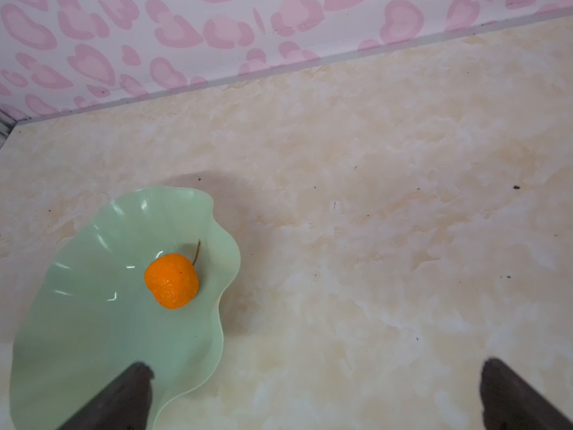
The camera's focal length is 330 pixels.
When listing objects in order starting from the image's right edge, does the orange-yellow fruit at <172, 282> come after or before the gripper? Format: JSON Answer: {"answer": "after"}
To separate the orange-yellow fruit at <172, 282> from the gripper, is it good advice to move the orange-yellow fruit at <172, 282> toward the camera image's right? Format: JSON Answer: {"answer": "no"}
